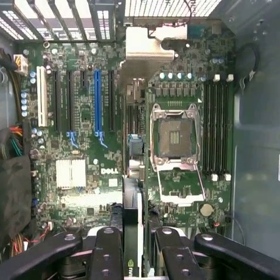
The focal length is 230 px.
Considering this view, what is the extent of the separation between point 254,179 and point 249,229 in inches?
2.86

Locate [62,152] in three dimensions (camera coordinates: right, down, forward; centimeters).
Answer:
(-11.7, 1.9, 34.0)

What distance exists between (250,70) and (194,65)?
77 millimetres

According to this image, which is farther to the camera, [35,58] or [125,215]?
[35,58]

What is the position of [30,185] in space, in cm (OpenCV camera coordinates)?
(-15.5, 6.4, 31.2)

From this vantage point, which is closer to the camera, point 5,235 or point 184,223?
point 5,235

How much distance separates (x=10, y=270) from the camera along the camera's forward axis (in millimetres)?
71

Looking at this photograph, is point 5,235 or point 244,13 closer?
point 5,235

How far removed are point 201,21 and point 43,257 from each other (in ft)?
1.115

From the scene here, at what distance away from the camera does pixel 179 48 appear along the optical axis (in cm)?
34.9

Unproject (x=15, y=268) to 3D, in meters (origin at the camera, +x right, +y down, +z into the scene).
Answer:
(-0.041, 0.043, 0.072)

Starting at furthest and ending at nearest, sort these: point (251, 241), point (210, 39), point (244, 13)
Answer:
point (210, 39)
point (251, 241)
point (244, 13)

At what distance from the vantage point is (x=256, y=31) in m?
0.292

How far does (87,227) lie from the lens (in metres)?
0.351

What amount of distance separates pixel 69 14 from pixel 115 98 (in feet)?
0.420

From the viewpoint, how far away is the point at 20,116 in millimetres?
327

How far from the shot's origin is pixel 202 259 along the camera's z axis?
0.095 meters

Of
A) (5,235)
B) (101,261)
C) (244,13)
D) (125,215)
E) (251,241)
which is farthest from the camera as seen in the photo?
(251,241)

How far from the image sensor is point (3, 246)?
24.2 cm

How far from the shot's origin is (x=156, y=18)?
1.019 feet

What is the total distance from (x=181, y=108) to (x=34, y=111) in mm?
221

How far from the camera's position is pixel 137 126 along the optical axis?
1.141 ft

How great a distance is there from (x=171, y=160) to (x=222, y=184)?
91 millimetres
